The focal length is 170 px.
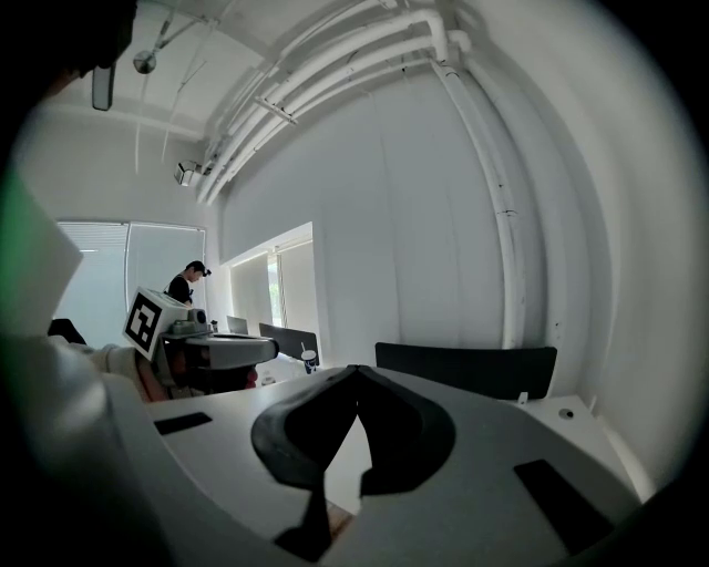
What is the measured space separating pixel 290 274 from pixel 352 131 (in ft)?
4.392

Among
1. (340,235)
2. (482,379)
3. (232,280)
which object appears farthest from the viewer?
(232,280)

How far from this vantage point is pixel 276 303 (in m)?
1.702

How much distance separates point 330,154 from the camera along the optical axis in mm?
1091

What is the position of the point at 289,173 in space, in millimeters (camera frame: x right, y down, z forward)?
(-629, -1035, 1340)

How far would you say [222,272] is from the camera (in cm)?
233.3

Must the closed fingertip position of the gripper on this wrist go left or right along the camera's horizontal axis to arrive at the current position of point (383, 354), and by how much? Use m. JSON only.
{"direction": "right", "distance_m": 0.144}

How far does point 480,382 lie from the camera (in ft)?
1.845

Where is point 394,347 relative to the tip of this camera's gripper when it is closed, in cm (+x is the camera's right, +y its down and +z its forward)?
(19.1, 25.6, 66.5)

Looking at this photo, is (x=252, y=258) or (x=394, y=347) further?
(x=252, y=258)

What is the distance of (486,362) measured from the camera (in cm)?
55.2

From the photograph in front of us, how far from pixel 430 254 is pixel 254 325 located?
222.8cm

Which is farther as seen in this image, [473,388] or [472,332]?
[472,332]

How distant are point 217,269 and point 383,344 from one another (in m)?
2.880

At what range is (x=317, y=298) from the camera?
1.145 metres

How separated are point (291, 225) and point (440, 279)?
1.189 metres

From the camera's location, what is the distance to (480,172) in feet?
2.073

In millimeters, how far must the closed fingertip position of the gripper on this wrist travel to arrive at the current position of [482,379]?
791

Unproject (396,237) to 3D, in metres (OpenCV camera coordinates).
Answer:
(0.213, -0.251, 0.880)

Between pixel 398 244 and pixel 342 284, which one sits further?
pixel 342 284

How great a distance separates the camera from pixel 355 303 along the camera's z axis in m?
1.023

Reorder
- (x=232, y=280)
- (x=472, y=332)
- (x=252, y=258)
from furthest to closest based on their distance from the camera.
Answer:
(x=232, y=280)
(x=252, y=258)
(x=472, y=332)

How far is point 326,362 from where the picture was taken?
1.122 meters

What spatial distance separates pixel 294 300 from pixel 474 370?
1.481 m

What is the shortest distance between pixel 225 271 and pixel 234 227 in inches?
33.24

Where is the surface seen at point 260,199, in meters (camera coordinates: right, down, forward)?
(-1.067, -0.933, 1.599)

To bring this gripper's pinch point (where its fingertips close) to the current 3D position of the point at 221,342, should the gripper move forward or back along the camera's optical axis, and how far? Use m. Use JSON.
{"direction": "forward", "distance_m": 0.038}
